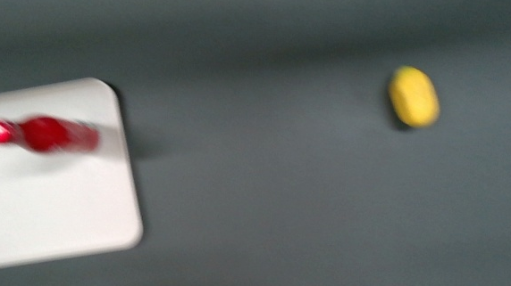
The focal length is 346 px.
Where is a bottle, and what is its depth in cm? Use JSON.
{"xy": [43, 134], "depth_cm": 39.9}
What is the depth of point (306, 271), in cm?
54.6
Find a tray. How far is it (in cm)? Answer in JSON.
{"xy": [53, 218], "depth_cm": 54.7}
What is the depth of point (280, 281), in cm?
54.9
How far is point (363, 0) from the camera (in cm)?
50.8
